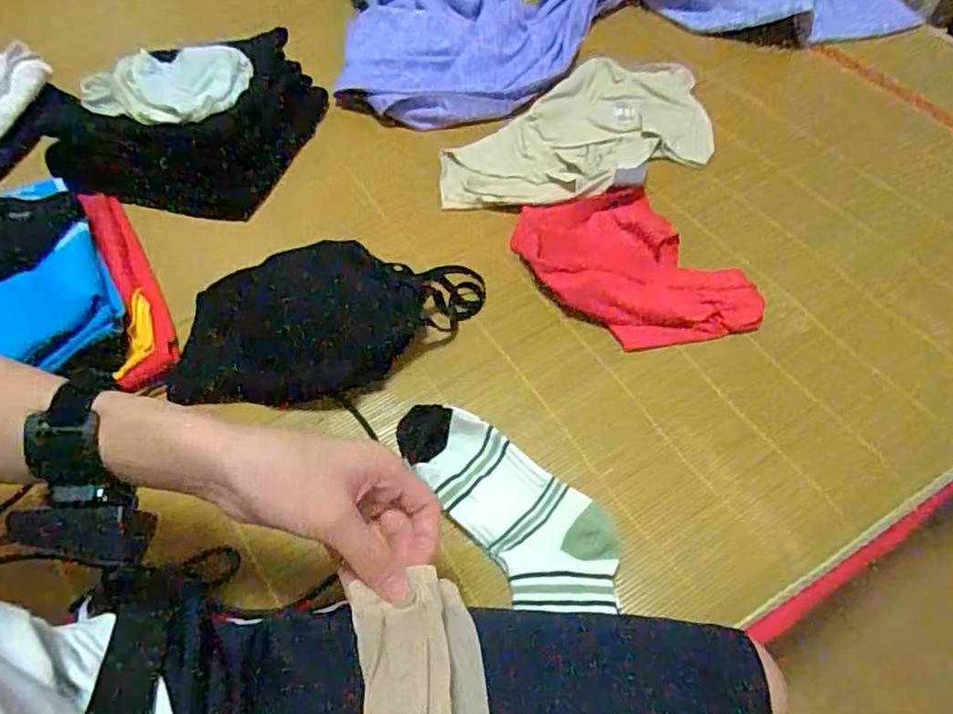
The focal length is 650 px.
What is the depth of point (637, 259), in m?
0.594
